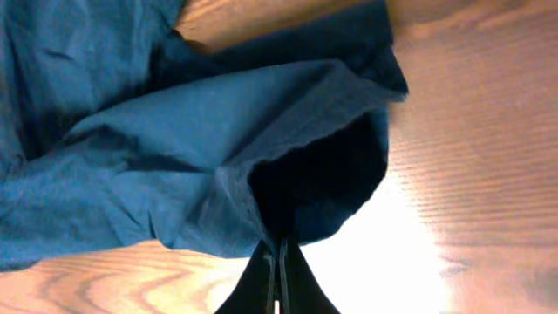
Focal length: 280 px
Quick one: depth of the surface at [131, 262]?
Somewhere near 35.8 centimeters.
Determine whether the surface at [379, 235] is located at a distance greater than 19 centimeters from the camera.
Yes.
What's the range from the camera to the surface at [99, 193]?
It's 29.1 centimeters away.
How far away does the surface at [427, 73] sit from the point where this was shot?
Roughly 20.6 centimeters.
What's the camera depth reading for the surface at [370, 216]?
24.4 centimeters from the camera.
Depth of the surface at [470, 68] from the viewer?
19.7 centimeters.
Tell me the distance between the surface at [131, 262] and the surface at [379, 235].
It comes to 30.4 centimeters.
distance from camera to the surface at [527, 219]?
Maybe 20.5 centimeters.
